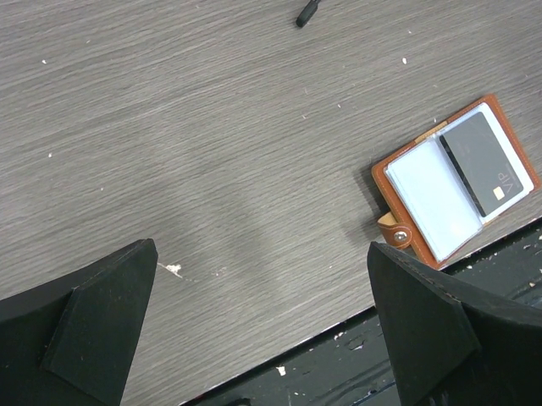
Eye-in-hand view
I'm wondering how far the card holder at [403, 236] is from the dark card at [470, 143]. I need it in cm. 11.9 centimeters.
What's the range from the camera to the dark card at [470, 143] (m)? 0.331 meters.
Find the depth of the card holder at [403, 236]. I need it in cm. 29.0 centimeters.
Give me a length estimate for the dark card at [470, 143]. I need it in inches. 3.3 inches.
